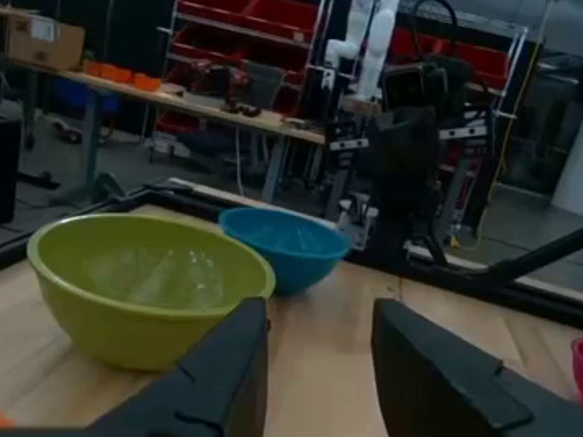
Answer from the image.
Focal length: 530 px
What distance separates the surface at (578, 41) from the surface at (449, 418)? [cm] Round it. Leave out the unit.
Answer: 539
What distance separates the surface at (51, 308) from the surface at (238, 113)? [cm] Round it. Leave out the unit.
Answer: 268
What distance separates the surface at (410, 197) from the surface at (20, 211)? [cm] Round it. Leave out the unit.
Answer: 268
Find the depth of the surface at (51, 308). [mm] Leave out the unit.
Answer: 370
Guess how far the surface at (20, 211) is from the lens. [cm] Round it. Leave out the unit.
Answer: 285
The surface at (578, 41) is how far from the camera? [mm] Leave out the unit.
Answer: 4617
